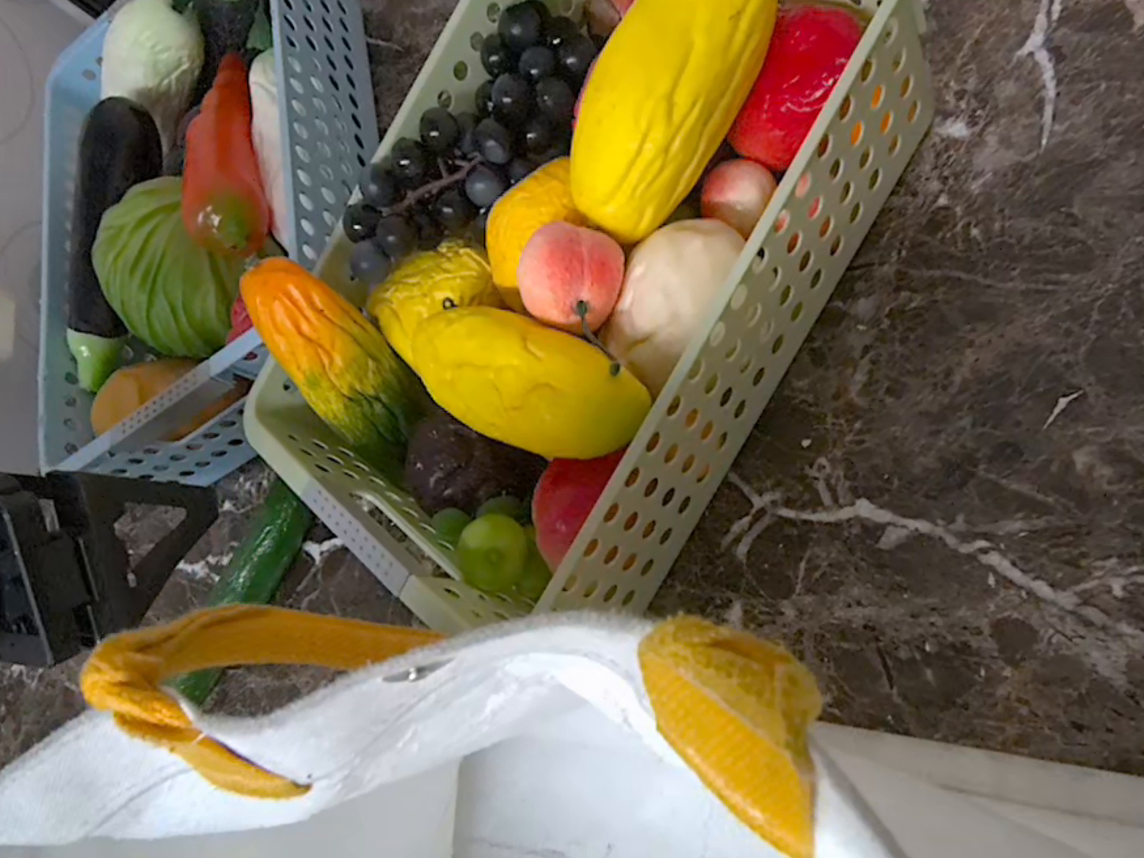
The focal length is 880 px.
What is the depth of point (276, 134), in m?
0.487
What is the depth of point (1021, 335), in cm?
34.5
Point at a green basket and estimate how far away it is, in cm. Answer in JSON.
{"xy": [749, 325], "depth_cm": 33.4}
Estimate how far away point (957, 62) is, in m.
0.381
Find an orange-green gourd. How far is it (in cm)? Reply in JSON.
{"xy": [328, 366], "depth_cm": 39.1}
